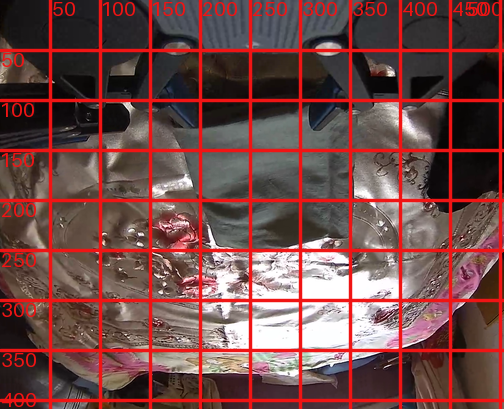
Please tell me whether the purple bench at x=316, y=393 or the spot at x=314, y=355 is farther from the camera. The purple bench at x=316, y=393
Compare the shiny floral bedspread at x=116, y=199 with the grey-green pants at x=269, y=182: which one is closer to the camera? The grey-green pants
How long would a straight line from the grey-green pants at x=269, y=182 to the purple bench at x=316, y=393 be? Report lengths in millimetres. 2154 millimeters
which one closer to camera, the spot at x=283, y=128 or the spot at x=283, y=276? The spot at x=283, y=128
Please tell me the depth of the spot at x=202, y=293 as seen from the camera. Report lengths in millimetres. 551 millimeters
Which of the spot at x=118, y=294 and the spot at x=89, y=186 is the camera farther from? The spot at x=118, y=294
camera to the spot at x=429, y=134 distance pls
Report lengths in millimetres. 302 millimeters
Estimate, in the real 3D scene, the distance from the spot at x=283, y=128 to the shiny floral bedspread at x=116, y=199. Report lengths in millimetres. 287 millimeters
